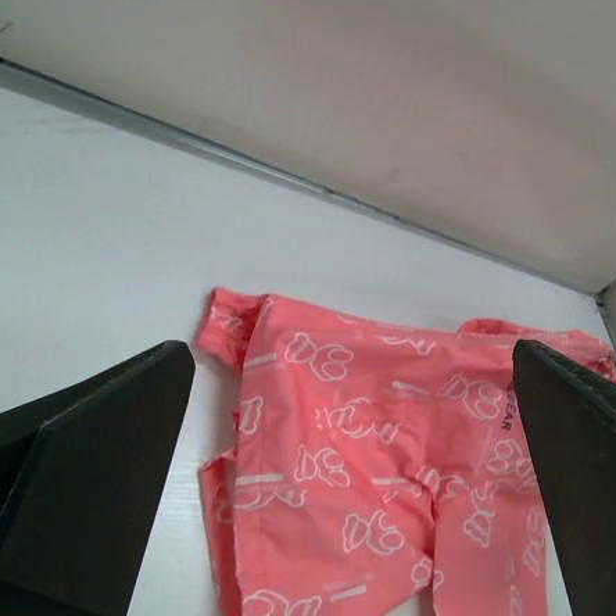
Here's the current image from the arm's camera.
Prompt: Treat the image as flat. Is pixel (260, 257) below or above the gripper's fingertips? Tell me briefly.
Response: Pixel (260, 257) appears above the gripper's fingertips in the image.

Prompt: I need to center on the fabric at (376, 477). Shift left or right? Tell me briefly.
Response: Right, as far as I can tell.

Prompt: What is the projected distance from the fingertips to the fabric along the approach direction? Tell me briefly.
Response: Still 11.3 cm.

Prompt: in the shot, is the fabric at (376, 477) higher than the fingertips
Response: No.

